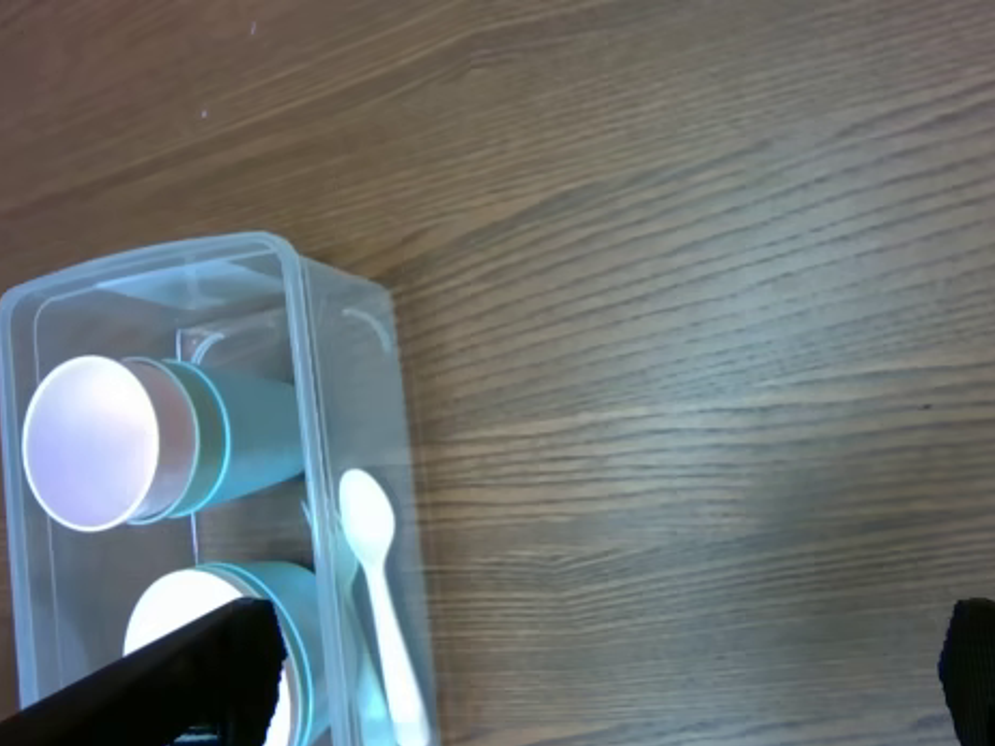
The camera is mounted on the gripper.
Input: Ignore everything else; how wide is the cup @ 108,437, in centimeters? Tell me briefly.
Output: Probably around 8.0 centimeters.
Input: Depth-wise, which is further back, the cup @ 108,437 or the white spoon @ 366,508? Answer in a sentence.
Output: The white spoon, it's more distant.
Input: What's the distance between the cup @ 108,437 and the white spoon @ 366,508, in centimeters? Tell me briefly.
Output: 12.3 centimeters
